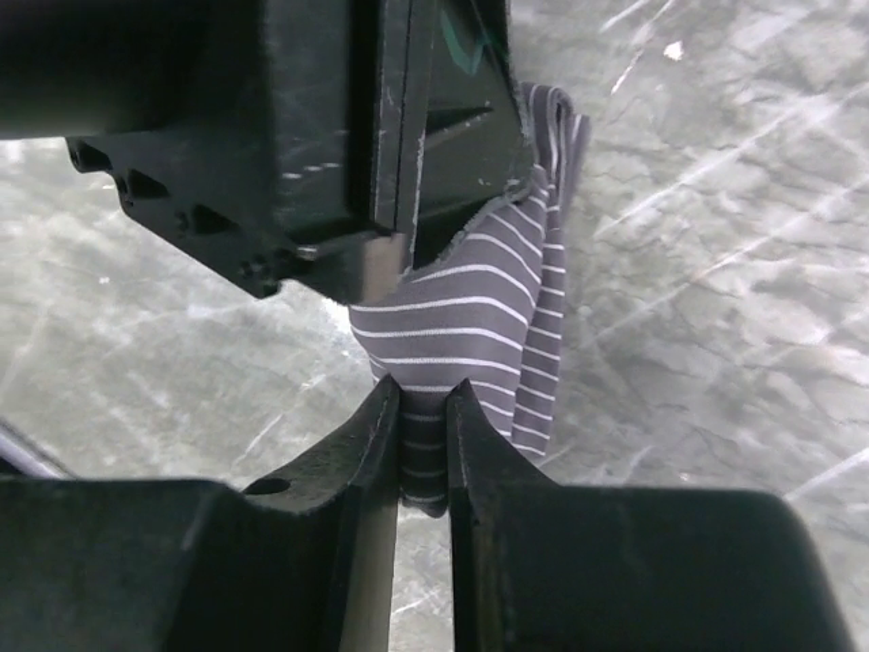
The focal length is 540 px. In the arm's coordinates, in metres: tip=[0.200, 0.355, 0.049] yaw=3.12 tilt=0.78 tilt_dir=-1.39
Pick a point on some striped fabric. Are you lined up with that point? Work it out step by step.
Striped fabric: pixel (478, 315)
Going straight down, the gripper lands at: (426, 389)
Gap right in the picture ≈ 0.016 m
Gap up in the picture ≈ 0.021 m
Picture right, in the arm's axes = (cos(yaw), sin(yaw)) = (cos(3.12), sin(3.12)) = (-1.000, 0.022)
Picture up, in the arm's axes = (-sin(yaw), cos(yaw)) = (-0.022, -1.000)
Move = gap right · picture right + gap up · picture up = 0.016 · (-1.000, 0.022) + 0.021 · (-0.022, -1.000) = (-0.016, -0.021) m
Goal = tip + move = (0.200, 0.355) + (-0.016, -0.021) = (0.184, 0.334) m
Length of the move = √((-0.016)² + (-0.021)²) = 0.026 m
Lined up (within 0.02 m)? 0.026 ≥ 0.02, so no
